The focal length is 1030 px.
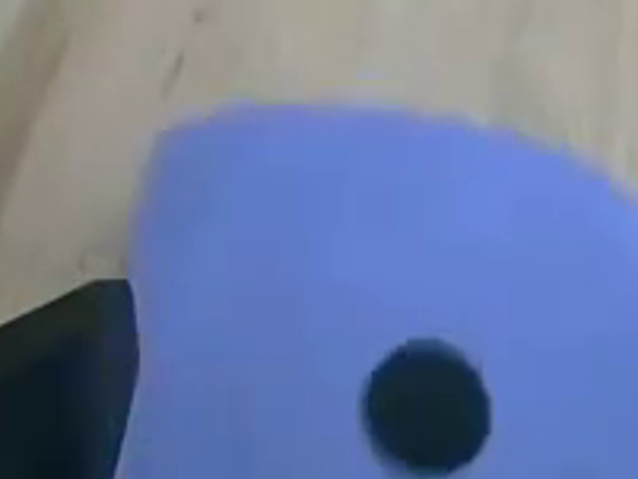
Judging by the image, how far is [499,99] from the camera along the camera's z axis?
8.98 inches

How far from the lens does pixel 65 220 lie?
20.3 cm

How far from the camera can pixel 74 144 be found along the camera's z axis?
20.6 centimetres

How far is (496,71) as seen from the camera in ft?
0.750

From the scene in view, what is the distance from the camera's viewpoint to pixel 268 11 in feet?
0.719

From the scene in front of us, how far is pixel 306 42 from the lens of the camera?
220mm

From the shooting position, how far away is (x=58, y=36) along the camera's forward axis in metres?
0.209

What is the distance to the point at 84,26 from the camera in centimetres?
21.0

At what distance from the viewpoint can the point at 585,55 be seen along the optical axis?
23.4 centimetres
